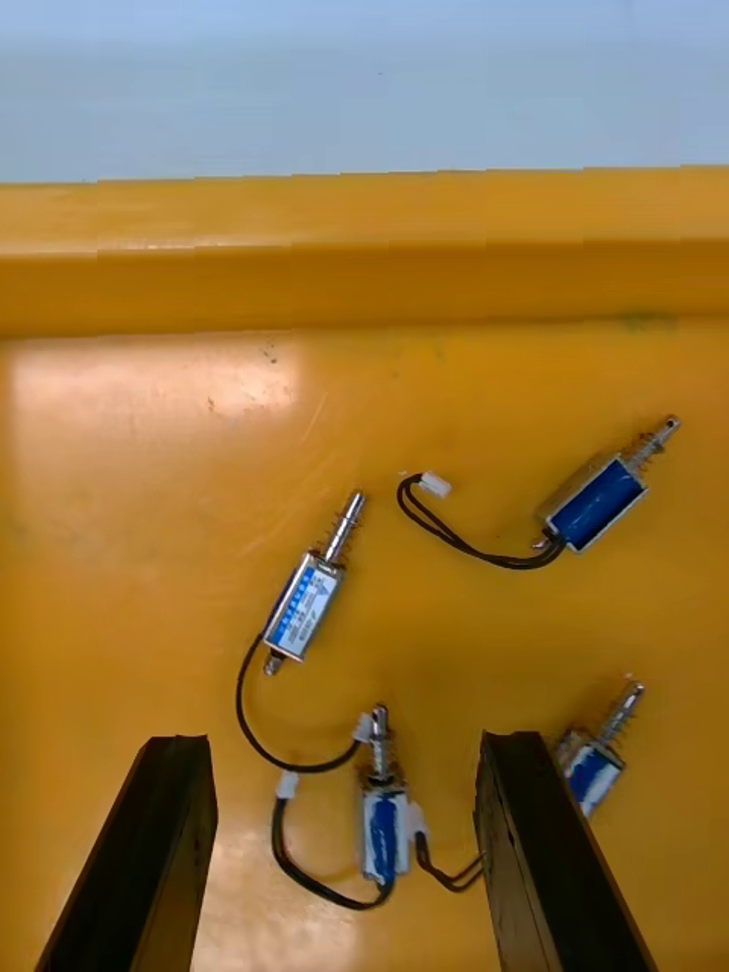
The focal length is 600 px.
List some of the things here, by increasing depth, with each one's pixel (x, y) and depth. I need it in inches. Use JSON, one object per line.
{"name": "blue metal solenoid", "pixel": [594, 498], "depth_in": 7.0}
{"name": "yellow plastic tray", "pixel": [201, 375], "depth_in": 7.4}

